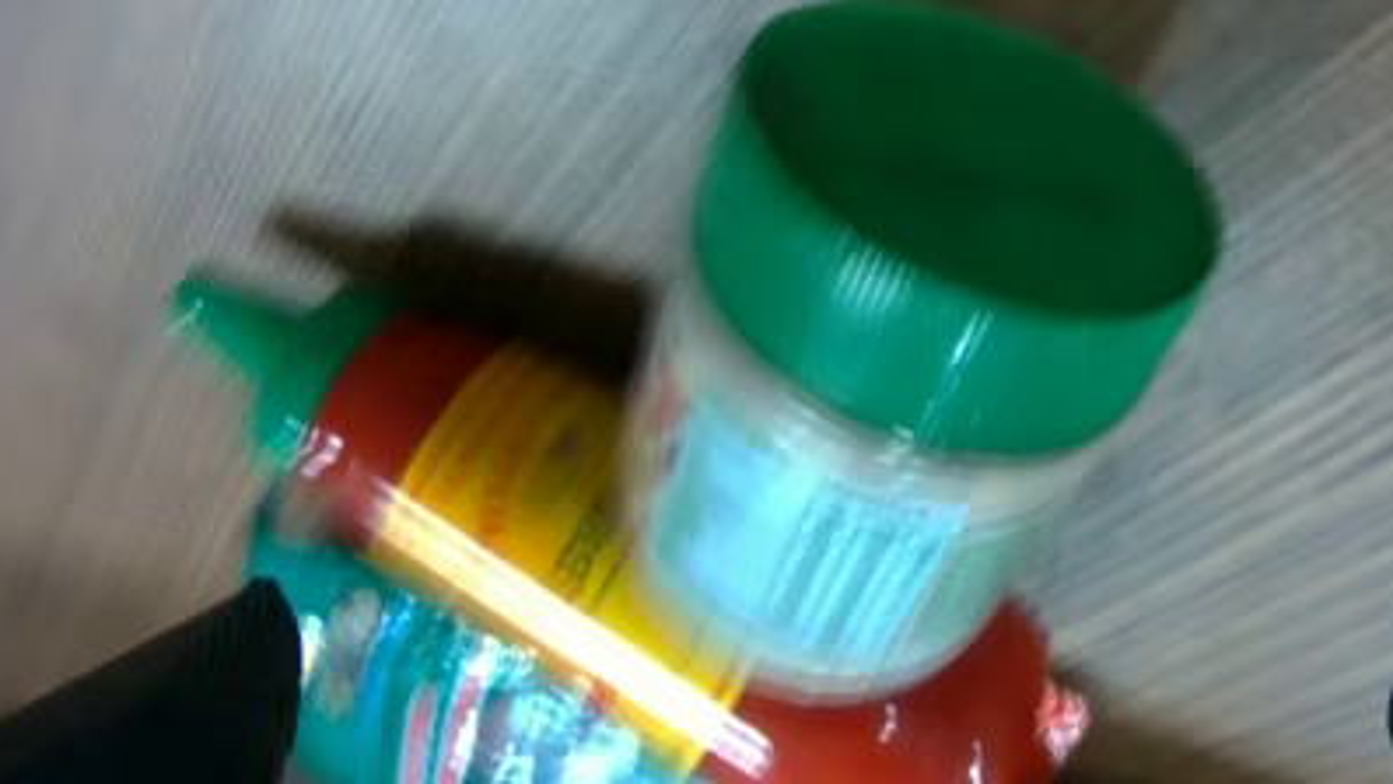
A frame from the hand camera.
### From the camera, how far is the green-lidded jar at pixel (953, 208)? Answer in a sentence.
The distance from the camera to the green-lidded jar at pixel (953, 208) is 12.8 centimeters.

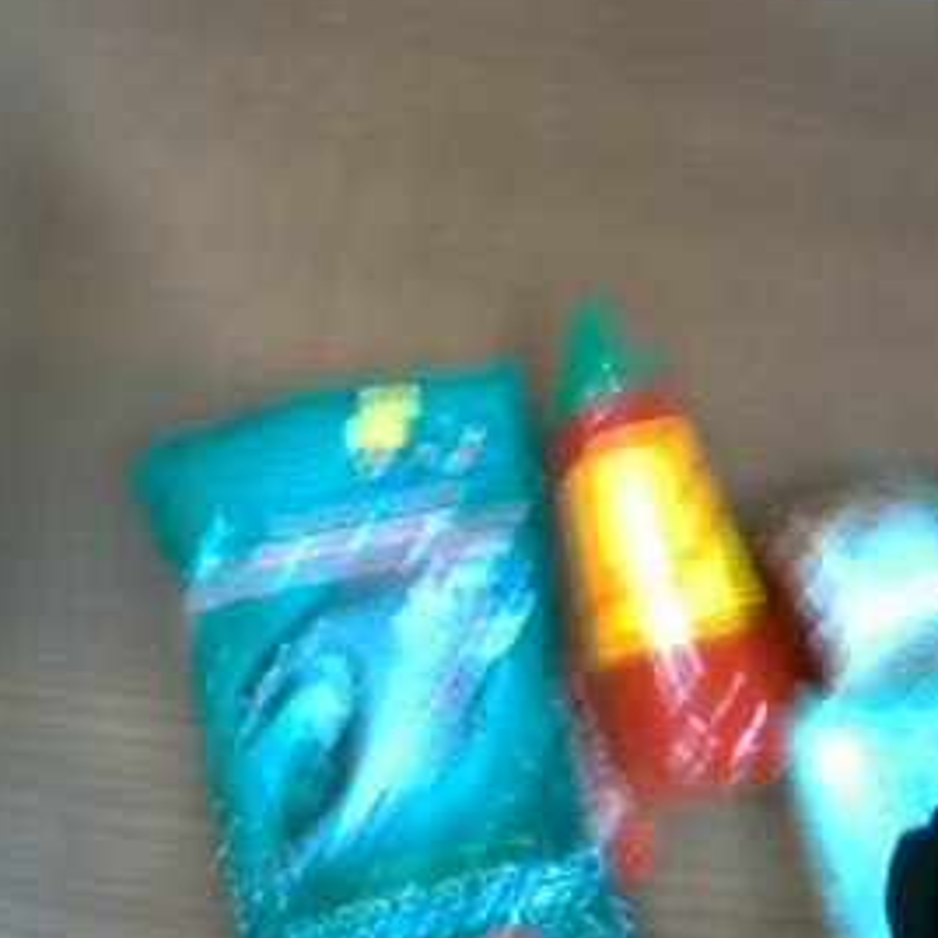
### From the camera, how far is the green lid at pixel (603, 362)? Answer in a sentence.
The distance from the camera to the green lid at pixel (603, 362) is 42.2 centimeters.

